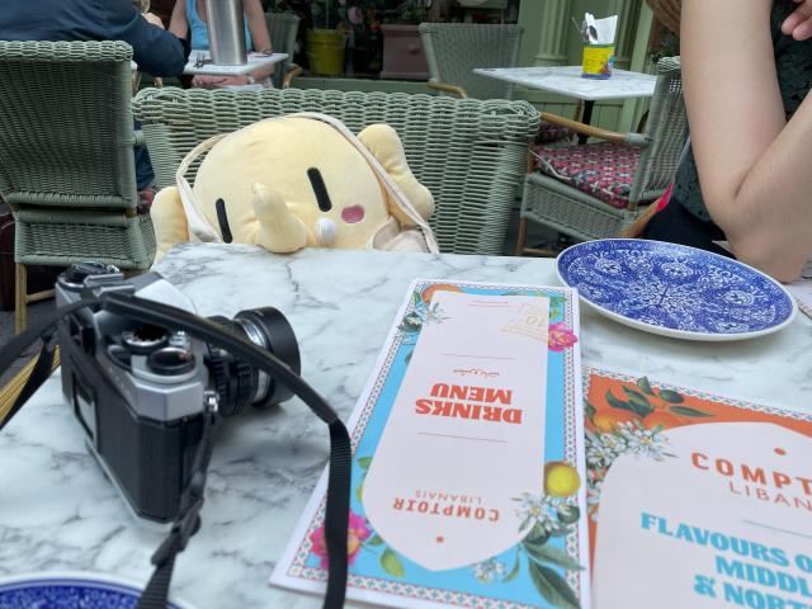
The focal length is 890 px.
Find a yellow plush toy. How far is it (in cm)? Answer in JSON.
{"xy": [298, 189], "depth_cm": 87.3}
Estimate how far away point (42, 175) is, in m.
1.592
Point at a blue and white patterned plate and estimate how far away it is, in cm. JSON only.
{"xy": [675, 289], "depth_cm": 75.3}
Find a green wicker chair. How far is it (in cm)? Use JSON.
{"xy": [423, 126], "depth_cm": 114.2}
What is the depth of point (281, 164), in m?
0.871
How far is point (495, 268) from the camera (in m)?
0.798
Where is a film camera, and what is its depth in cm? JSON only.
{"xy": [155, 382], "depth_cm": 47.7}
